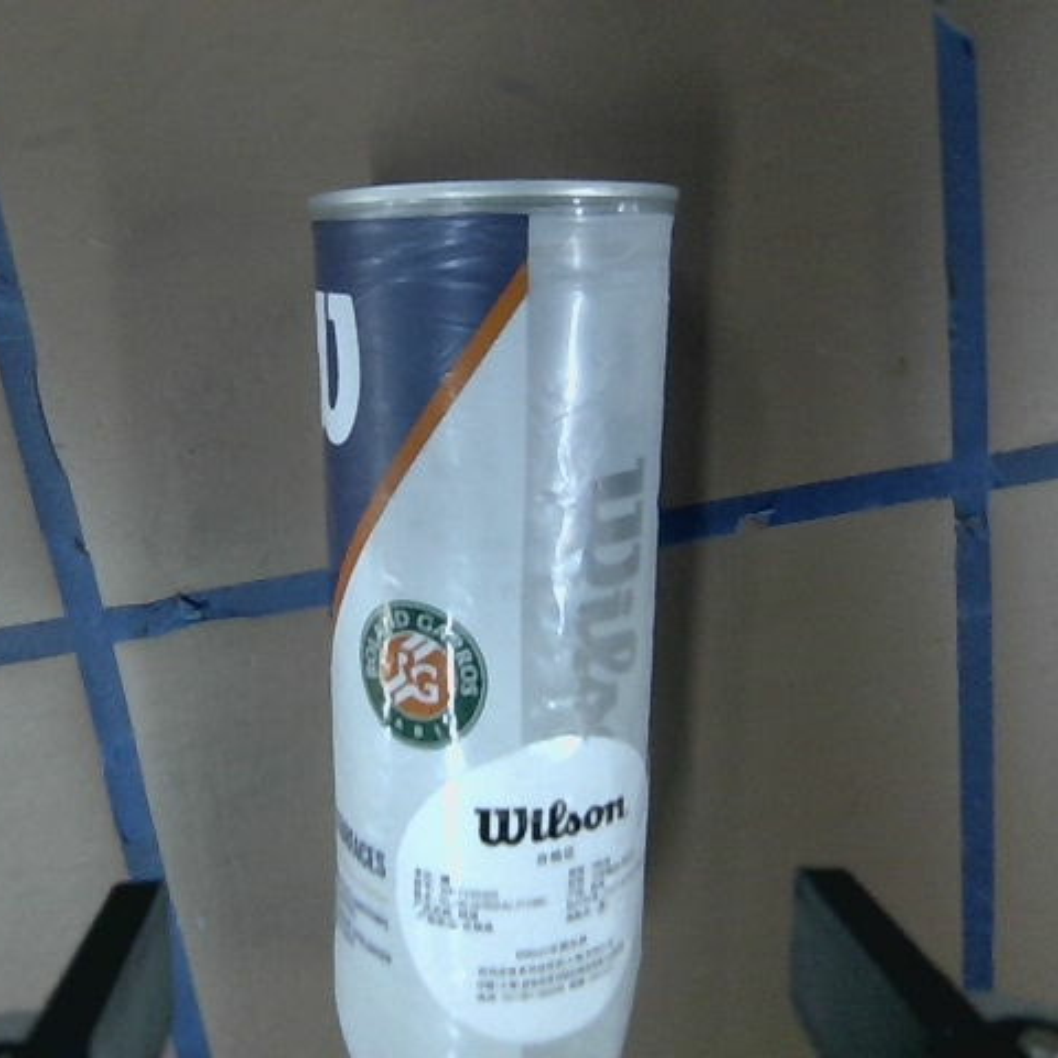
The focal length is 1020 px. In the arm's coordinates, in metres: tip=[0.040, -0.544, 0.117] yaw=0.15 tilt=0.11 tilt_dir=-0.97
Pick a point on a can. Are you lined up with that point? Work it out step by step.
Can: at (492, 314)
Spot straight below the gripper: (447, 778)
Gap right in the image ≈ 0.010 m
Gap up in the image ≈ 0.091 m
Image right, in the arm's axes = (cos(yaw), sin(yaw)) = (cos(0.15), sin(0.15)) = (0.989, 0.149)
Image up, in the arm's axes = (-sin(yaw), cos(yaw)) = (-0.149, 0.989)
Move = gap right × image right + gap up × image up = 0.010 × (0.989, 0.149) + 0.091 × (-0.149, 0.989) = (-0.004, 0.091) m
Target = tip + move = (0.040, -0.544) + (-0.004, 0.091) = (0.036, -0.453) m
Length of the move = √((-0.004)² + 0.091²) = 0.091 m
Lined up (within 0.02 m)? 0.091 ≥ 0.02, so no
